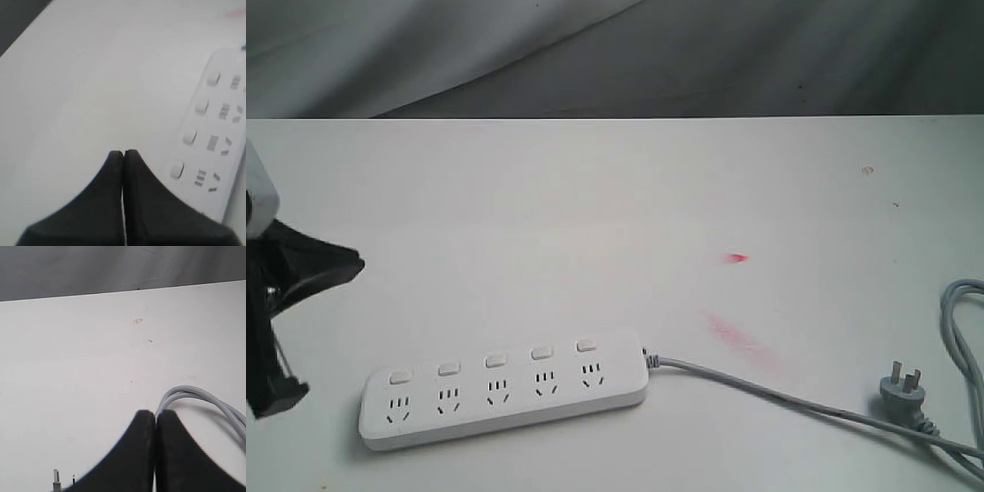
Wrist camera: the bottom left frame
Determine the left-right offset of the plug at pixel (57, 479) from the fingertips. Give it in mm.
=> 75 mm left
Tell me whether the plug at pixel (57, 479) is above or below the gripper axis in the wrist view, and how far. Give it in mm.
=> 116 mm down
From the fingertips, how far forward (along the gripper axis) is the plug at pixel (57, 479)? Give it in mm.
=> 125 mm
